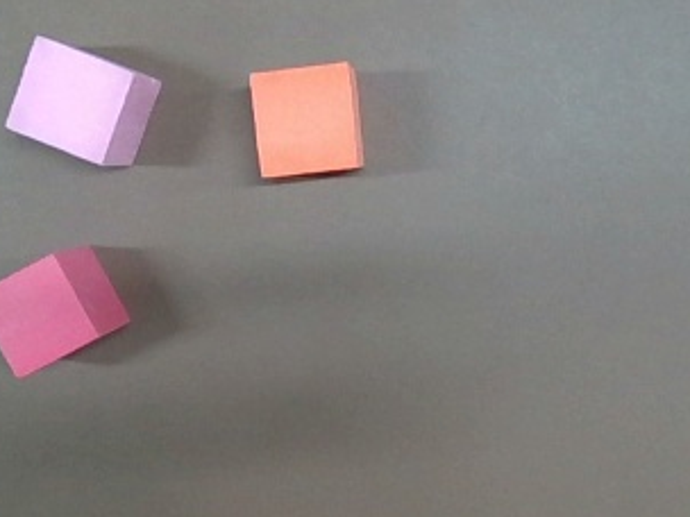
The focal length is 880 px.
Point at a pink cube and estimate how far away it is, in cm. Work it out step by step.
Location: (80, 105)
Endpoints: (21, 82), (144, 128)
Size in the image = √((144 - 21)² + (128 - 82)²) = 131 px
Real size ≈ 7.7 cm
Depth = focal length · real size / size in the image = 880 · 7.7 / 131 = 51.7 cm
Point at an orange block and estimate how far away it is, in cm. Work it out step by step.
Location: (307, 109)
Endpoints: (301, 69), (314, 172)
Size in the image = √((314 - 301)² + (172 - 69)²) = 104 px
Real size ≈ 6.1 cm
Depth = focal length · real size / size in the image = 880 · 6.1 / 104 = 51.6 cm
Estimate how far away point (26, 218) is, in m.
0.594
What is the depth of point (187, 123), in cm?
58.2
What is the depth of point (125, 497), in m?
0.619
